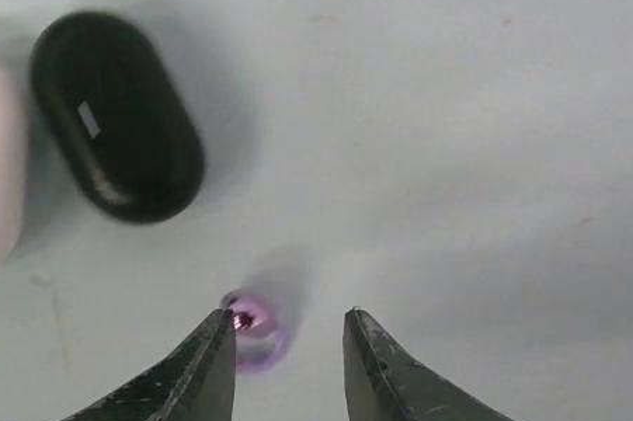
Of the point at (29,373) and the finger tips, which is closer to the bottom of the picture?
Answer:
the point at (29,373)
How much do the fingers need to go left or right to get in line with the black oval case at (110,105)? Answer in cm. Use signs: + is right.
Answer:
-5.1
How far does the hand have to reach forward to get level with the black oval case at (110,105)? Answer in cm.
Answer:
6.0
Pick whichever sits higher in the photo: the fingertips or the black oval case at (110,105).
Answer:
the black oval case at (110,105)
